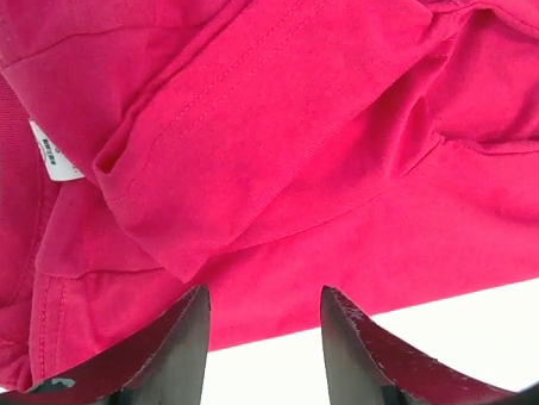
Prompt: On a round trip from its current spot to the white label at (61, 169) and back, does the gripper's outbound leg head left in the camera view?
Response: yes

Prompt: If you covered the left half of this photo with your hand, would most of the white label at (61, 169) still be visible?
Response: no

